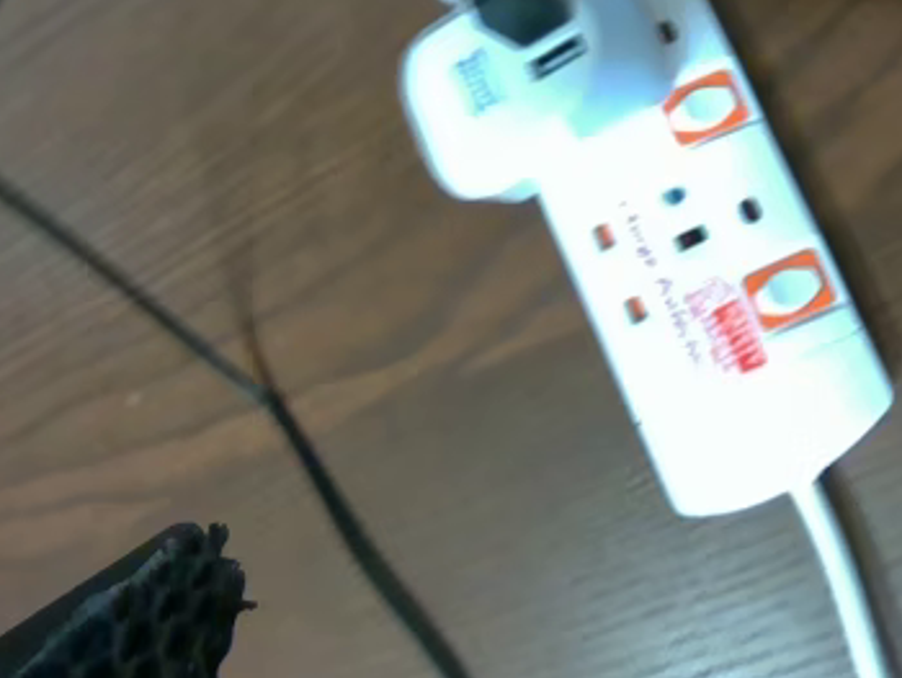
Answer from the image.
How far is the white adapter seen at (601,119) displaced vertically from the end effector's aim, in the end effector frame? A rough figure will do.
=> 18 mm up
Q: lateral offset of the white adapter seen at (601,119) from the end effector's fingertips. A rough figure will do.
=> 6 mm right
Forward gap along the gripper's axis between gripper tips and the white adapter seen at (601,119)? A rough figure will do.
=> 131 mm
